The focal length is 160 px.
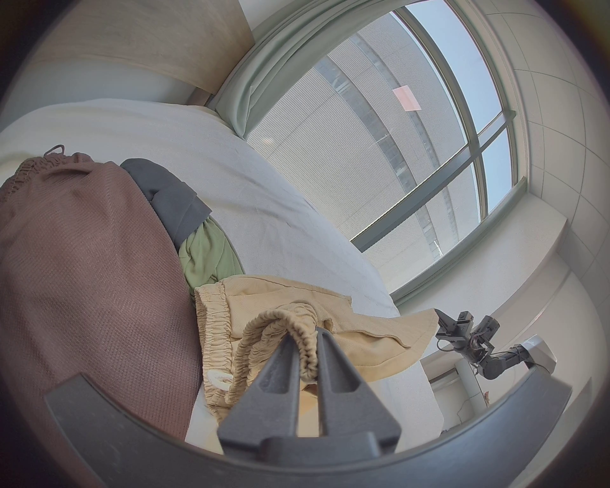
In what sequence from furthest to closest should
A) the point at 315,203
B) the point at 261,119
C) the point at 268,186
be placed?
the point at 315,203 > the point at 261,119 > the point at 268,186

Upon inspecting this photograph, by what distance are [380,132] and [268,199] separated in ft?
3.444

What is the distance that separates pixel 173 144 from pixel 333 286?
594mm

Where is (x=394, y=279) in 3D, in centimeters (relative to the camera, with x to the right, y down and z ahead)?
(111.5, 43.9, 186.7)

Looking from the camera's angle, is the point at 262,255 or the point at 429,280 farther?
the point at 429,280

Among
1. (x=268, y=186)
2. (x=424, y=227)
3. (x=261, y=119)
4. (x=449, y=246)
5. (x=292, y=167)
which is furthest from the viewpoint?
(x=449, y=246)

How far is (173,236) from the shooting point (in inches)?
6.18

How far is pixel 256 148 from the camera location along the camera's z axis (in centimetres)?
96.9

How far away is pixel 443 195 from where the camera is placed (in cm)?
125.7

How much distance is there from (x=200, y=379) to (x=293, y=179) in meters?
1.185

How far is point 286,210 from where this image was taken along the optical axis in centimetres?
61.8

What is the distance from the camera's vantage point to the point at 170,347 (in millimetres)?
104

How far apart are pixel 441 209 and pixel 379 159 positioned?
892 millimetres

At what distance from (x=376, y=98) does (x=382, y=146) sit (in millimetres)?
357

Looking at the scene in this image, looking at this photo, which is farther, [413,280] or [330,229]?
[413,280]

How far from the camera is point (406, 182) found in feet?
4.082

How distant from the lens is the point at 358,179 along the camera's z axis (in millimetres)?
1188

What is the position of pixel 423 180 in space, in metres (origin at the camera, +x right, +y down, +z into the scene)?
(1.084, -0.582, 1.249)

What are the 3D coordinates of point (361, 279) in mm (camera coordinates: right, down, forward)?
(302, 188, 845)

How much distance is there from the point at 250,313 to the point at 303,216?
2.020 ft

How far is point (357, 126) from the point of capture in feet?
3.161

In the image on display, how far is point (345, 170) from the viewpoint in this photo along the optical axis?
3.747 ft

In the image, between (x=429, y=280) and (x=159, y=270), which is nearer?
(x=159, y=270)
